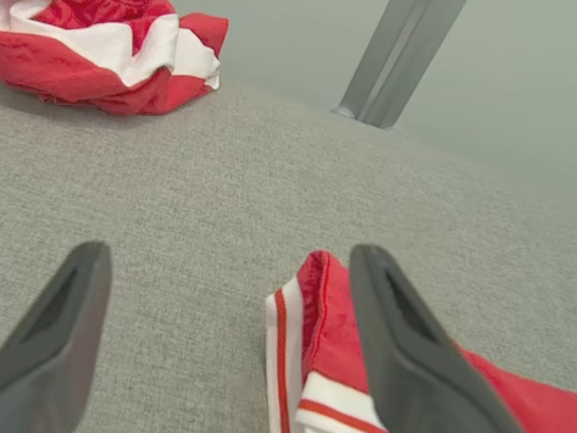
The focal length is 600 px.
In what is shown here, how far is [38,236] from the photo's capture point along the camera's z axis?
9.78 inches

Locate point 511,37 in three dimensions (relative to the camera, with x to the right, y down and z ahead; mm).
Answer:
(263, -213, 749)

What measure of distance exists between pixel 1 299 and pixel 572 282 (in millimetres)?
327

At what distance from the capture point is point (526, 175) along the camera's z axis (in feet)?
2.839

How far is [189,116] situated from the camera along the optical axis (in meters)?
0.377

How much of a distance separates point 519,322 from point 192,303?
179 mm

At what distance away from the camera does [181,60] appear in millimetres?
378

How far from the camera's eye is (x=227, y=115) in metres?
0.398

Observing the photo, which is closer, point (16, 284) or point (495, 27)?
point (16, 284)

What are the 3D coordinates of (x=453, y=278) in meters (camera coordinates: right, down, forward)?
(0.089, 0.034, 0.337)

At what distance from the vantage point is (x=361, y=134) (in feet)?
1.517

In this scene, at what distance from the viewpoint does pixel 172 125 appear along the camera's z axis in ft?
1.172

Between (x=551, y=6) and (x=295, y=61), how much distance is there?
298 mm

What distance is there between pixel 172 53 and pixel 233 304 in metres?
0.161

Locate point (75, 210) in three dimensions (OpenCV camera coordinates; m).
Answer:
(-0.100, -0.003, 0.269)

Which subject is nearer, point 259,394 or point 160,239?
point 259,394

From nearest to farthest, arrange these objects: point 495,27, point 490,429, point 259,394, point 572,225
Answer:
point 490,429
point 259,394
point 572,225
point 495,27

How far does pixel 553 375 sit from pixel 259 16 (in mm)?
559

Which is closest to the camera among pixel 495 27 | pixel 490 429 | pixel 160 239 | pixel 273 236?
pixel 490 429

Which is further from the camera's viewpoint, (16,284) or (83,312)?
(16,284)

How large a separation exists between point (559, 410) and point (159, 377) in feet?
0.547

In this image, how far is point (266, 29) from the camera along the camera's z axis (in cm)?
74.1

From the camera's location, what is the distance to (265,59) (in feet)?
2.509
